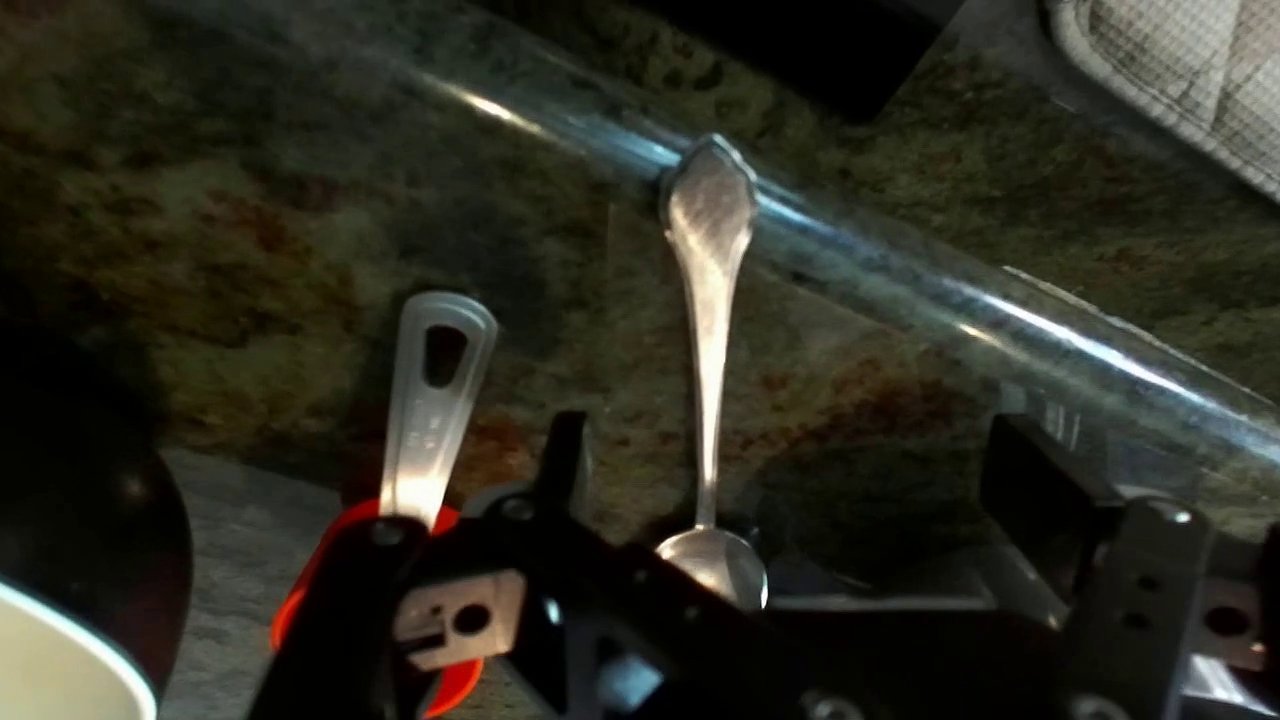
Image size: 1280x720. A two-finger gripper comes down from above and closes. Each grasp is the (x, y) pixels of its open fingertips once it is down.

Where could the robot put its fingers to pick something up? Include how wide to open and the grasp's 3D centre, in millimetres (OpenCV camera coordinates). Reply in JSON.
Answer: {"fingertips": [[361, 416], [527, 391]], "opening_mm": 42, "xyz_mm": [-48, 10, 174]}

